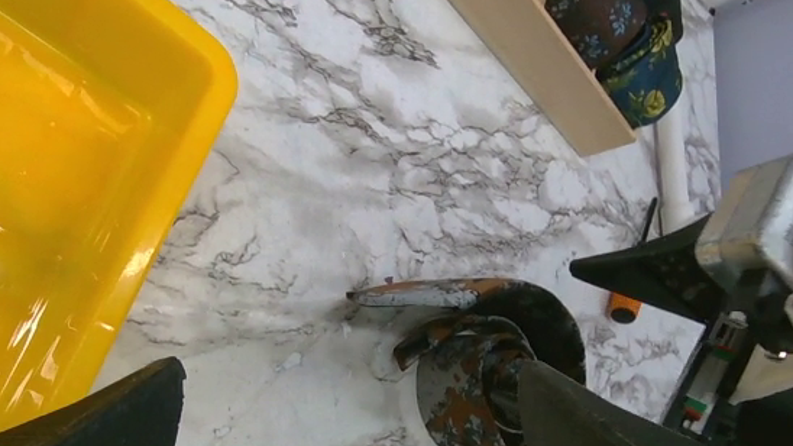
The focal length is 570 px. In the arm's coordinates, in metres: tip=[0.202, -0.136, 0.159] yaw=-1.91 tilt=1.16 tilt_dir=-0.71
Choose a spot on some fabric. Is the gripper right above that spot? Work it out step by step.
Fabric: pixel (596, 7)
Spot straight below the gripper: (153, 377)
Error right in the picture ≈ 0.275 m
Error up in the picture ≈ 0.270 m
Picture right, in the arm's axes = (cos(yaw), sin(yaw)) = (cos(-1.91), sin(-1.91)) = (-0.333, -0.943)
Picture up, in the arm's axes = (-sin(yaw), cos(yaw)) = (0.943, -0.333)
Move = error right × picture right + error up × picture up = 0.275 × (-0.333, -0.943) + 0.270 × (0.943, -0.333) = (0.163, -0.349) m
Goal = tip + move = (0.202, -0.136) + (0.163, -0.349) = (0.365, -0.485) m
Distance to move = √(0.163² + (-0.349)²) = 0.385 m
Lined up (within 0.02 m)? 0.385 ≥ 0.02, so no
